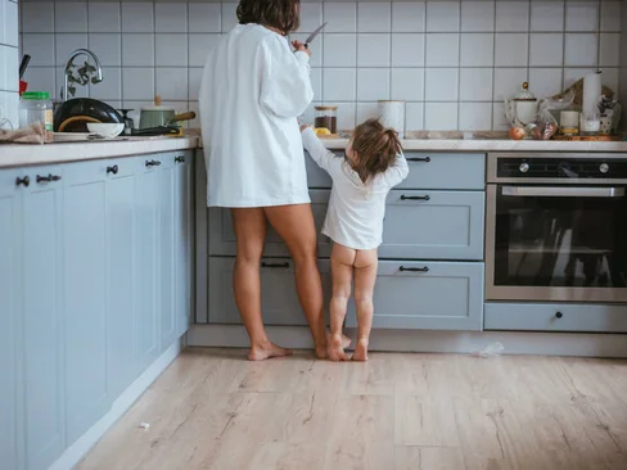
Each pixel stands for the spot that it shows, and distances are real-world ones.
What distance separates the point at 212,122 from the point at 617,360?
1891 millimetres

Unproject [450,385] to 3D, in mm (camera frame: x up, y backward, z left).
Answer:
(-545, -3643, -494)

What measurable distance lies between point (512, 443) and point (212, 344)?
167 centimetres

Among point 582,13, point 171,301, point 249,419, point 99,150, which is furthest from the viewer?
point 582,13

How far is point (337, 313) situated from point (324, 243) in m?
0.31

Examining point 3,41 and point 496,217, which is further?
point 496,217

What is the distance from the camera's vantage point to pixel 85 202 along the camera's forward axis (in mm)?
2591

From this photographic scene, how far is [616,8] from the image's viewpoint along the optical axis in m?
4.44

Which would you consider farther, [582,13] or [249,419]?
[582,13]

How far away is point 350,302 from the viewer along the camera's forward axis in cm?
415

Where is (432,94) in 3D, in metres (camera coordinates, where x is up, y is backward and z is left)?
(0.64, -4.56, -0.54)

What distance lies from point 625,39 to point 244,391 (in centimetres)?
227

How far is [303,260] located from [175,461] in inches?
53.5

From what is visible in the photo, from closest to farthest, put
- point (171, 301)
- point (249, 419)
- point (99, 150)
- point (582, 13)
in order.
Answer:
point (99, 150), point (249, 419), point (171, 301), point (582, 13)

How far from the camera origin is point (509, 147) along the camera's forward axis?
13.1 ft

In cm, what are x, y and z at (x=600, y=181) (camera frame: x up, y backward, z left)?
(21, -402, -114)

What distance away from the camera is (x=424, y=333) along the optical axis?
4209 millimetres

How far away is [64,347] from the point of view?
248 centimetres

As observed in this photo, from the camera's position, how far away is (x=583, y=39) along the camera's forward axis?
448 cm

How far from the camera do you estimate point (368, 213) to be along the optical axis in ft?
12.8

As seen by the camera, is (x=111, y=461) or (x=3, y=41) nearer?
(x=111, y=461)

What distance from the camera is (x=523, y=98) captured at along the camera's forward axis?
4.45m

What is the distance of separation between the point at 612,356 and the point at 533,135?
0.99m
